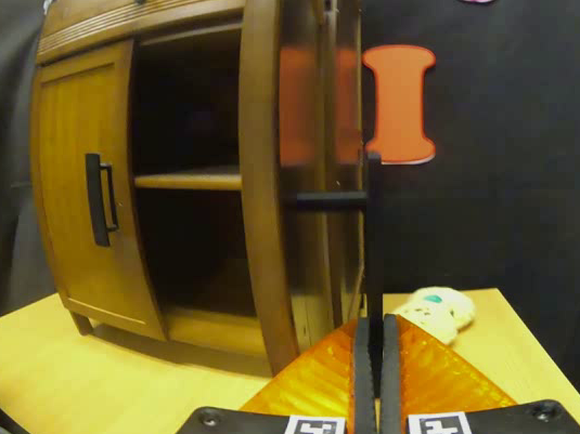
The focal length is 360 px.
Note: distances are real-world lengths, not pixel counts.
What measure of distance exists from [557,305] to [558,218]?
0.984 ft

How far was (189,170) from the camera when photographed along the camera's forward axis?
55.6cm

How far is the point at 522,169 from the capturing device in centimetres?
68.9

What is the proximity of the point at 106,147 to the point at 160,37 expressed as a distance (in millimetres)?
195

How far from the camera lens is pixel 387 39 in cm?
69.2

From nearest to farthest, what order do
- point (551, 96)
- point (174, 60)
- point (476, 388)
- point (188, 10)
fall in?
1. point (476, 388)
2. point (188, 10)
3. point (174, 60)
4. point (551, 96)

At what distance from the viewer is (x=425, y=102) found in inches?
27.99

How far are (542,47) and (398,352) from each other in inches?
36.20

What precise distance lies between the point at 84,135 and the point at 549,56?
1021mm

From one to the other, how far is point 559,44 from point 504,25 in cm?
16.5

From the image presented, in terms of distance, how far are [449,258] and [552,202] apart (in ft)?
1.03

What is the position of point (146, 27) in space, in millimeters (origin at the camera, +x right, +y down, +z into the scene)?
(-219, -281, 388)

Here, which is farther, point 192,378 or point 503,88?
point 503,88

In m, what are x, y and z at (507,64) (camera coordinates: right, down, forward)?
(0.512, -0.412, 0.633)

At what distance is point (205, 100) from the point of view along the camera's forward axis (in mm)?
758

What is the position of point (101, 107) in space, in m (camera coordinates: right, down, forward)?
(-0.297, -0.169, 0.447)

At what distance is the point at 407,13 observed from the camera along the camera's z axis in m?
0.66

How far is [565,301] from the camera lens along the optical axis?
716mm

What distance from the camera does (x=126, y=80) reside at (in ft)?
1.40

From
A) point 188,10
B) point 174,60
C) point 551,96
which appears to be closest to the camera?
point 188,10

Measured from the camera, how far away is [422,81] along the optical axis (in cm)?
69.4

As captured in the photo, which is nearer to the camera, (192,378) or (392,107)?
(192,378)
